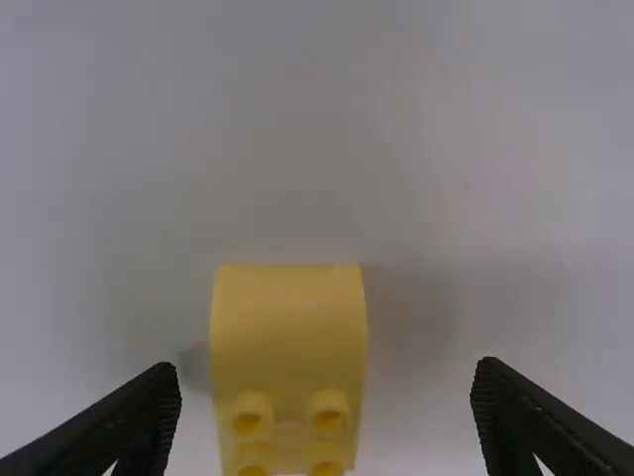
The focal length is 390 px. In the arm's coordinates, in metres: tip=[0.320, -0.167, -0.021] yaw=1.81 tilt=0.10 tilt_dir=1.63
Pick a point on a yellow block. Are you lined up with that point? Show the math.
Yellow block: at (288, 328)
Spot straight below the gripper: (327, 382)
Error right in the image ≈ -0.009 m
Error up in the image ≈ 0.023 m
Image right, in the arm's axes = (cos(yaw), sin(yaw)) = (cos(1.81), sin(1.81)) = (-0.237, 0.972)
Image up, in the arm's axes = (-sin(yaw), cos(yaw)) = (-0.972, -0.237)
Move = error right * image right + error up * image up = -0.009 * (-0.237, 0.972) + 0.023 * (-0.972, -0.237) = (-0.020, -0.014) m
Goal = tip + move = (0.320, -0.167) + (-0.020, -0.014) = (0.300, -0.181) m
Length of the move = sqrt((-0.020)^2 + (-0.014)^2) = 0.024 m
Lined up (within 0.02 m)? 0.024 >= 0.02, so no
